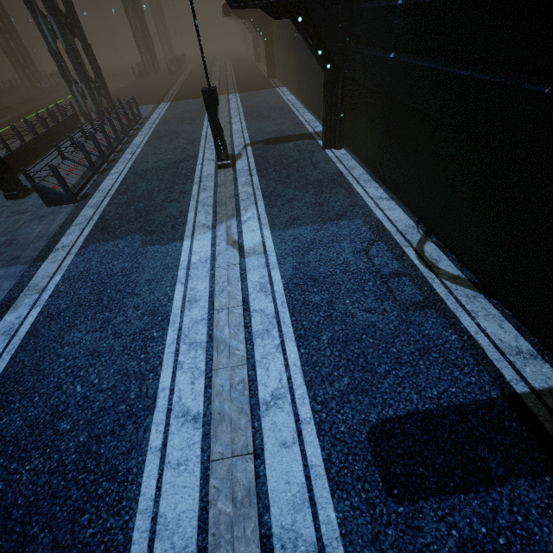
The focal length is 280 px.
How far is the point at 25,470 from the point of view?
3609 millimetres

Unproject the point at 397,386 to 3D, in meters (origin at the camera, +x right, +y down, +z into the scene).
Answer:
(1.74, 1.58, 3.97)

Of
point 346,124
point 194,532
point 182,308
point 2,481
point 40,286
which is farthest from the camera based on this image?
point 346,124

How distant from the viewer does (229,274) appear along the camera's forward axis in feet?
19.7

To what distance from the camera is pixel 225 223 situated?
24.7ft

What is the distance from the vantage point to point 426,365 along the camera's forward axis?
13.6 feet

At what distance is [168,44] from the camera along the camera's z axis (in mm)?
41781

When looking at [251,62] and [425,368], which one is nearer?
[425,368]

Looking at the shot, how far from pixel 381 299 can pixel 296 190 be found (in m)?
4.81

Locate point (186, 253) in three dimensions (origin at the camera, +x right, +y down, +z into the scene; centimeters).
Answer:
(-220, -56, 672)

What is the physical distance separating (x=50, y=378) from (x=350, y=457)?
190 inches

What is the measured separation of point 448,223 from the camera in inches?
229

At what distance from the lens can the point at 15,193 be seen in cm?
978

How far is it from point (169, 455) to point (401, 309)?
4.24 m

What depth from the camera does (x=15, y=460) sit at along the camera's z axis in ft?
12.1

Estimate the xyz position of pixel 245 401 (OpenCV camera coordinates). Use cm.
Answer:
(-44, 180, 399)

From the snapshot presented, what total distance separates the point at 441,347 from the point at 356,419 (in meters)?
1.83

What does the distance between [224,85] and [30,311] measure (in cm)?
2466

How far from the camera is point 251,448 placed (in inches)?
139

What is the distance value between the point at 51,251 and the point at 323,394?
7.81 m

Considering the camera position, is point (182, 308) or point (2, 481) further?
point (182, 308)

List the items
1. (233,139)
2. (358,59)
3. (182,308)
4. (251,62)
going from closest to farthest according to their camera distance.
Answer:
(182,308), (358,59), (233,139), (251,62)

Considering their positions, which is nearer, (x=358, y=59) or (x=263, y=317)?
(x=263, y=317)
